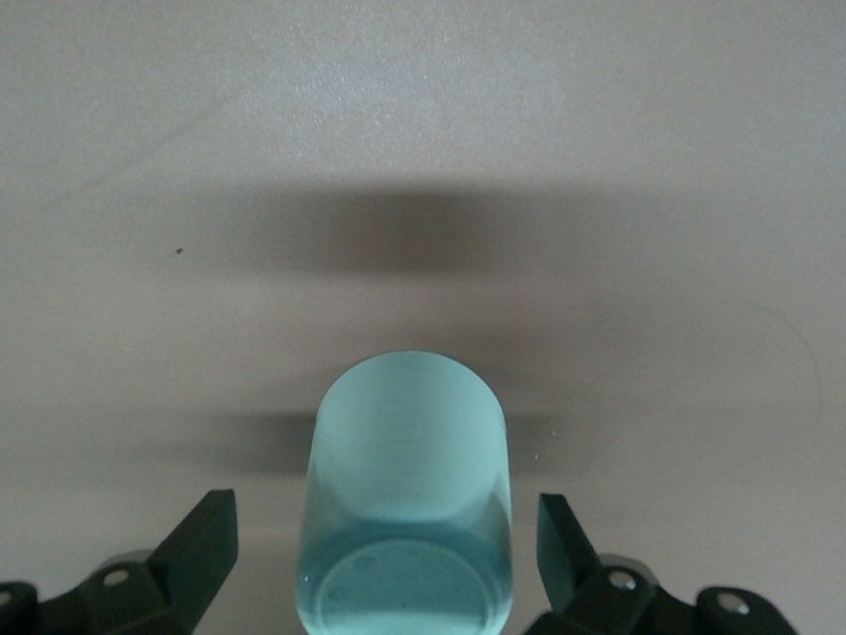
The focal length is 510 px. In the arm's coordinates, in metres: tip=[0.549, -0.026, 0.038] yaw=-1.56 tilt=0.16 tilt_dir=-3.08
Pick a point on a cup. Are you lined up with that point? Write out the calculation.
Cup: at (410, 491)
Going straight down, the gripper lands at: (392, 505)
Gap right in the image: about 0.006 m
Gap up in the image: about 0.030 m
Image right, in the arm's axes = (cos(yaw), sin(yaw)) = (cos(-1.56), sin(-1.56)) = (0.011, -1.000)
Image up, in the arm's axes = (-sin(yaw), cos(yaw)) = (1.000, 0.011)
Move = gap right * image right + gap up * image up = 0.006 * (0.011, -1.000) + 0.030 * (1.000, 0.011) = (0.030, -0.006) m
New position = tip + move = (0.549, -0.026) + (0.030, -0.006) = (0.579, -0.032) m
Length of the move = sqrt(0.030^2 + (-0.006)^2) = 0.031 m
Lined up (within 0.02 m)? 0.031 >= 0.02, so no
